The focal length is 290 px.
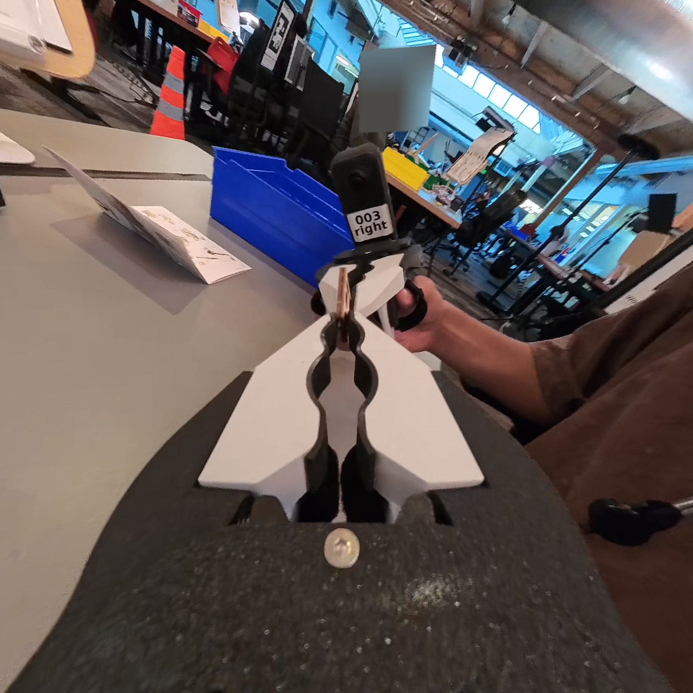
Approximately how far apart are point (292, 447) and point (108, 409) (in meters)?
0.208

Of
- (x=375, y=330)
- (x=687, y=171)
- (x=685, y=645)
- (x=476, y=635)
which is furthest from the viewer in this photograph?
(x=687, y=171)

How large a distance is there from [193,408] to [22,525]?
10.6cm

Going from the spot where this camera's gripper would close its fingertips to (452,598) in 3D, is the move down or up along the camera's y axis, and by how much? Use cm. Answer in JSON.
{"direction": "down", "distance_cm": 5.3}

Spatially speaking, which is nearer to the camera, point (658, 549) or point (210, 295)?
point (658, 549)

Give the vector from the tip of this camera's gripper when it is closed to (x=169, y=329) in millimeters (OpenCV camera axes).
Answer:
(-172, -2, 130)

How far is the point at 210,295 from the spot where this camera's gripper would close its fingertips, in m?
0.258

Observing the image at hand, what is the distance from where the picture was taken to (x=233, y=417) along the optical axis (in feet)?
0.261

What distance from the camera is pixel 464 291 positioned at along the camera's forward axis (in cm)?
367.1

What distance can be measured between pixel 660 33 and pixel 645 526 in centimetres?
453.0

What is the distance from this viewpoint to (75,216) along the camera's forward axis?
33.5cm

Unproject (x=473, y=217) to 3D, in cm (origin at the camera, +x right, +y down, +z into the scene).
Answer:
(161.0, -163.7, 368.9)

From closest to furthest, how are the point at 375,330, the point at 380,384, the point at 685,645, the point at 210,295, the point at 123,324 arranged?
1. the point at 380,384
2. the point at 375,330
3. the point at 685,645
4. the point at 123,324
5. the point at 210,295

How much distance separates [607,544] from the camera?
21.9cm

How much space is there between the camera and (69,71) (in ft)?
1.069

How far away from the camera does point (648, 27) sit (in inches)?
101.43

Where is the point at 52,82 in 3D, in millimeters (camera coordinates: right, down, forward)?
(-1993, -1785, 1969)

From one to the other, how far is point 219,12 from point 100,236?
4.163 metres

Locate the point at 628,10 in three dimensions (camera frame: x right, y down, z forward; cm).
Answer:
(248.6, -295.9, 255.9)

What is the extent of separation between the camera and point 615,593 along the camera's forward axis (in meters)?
0.199

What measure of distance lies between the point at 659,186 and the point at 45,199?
6.883m

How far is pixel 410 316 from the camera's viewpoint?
0.255 metres

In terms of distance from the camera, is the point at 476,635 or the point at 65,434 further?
the point at 65,434

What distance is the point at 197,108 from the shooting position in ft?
9.361

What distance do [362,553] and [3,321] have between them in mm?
311

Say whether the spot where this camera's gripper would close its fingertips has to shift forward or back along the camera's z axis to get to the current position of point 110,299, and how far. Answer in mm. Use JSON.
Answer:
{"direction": "forward", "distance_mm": 122}

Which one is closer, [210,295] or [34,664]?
[34,664]
